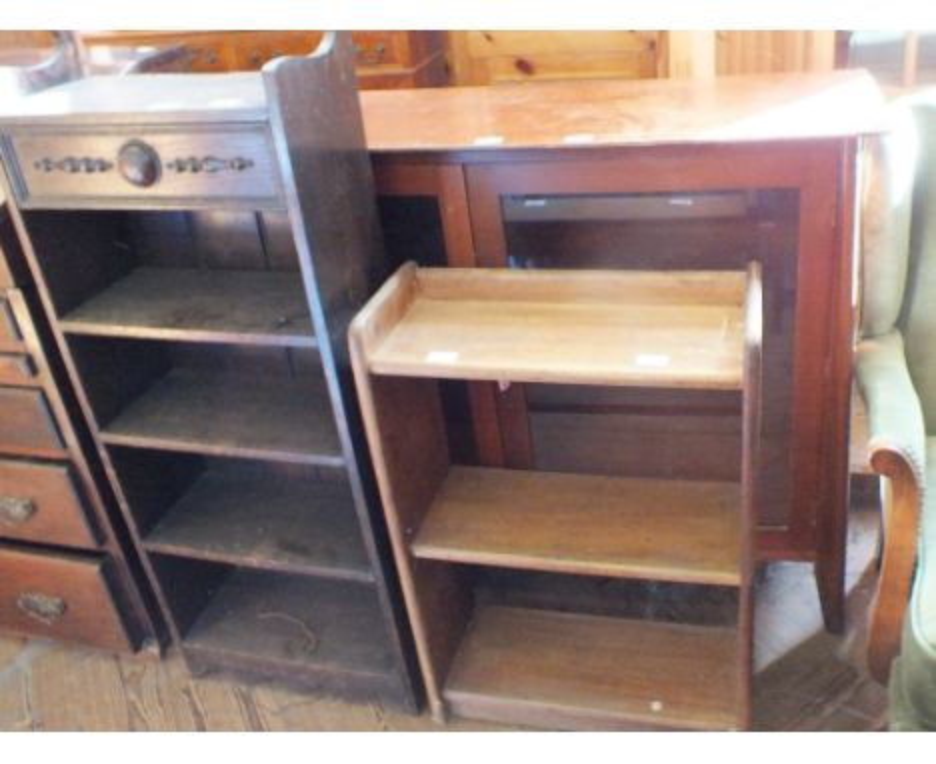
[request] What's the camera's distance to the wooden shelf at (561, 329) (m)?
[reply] 2.20 metres
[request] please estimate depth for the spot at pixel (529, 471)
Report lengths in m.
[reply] 2.53 metres
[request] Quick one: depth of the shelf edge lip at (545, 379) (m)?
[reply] 2.09 metres
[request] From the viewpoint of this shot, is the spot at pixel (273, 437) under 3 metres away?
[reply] Yes
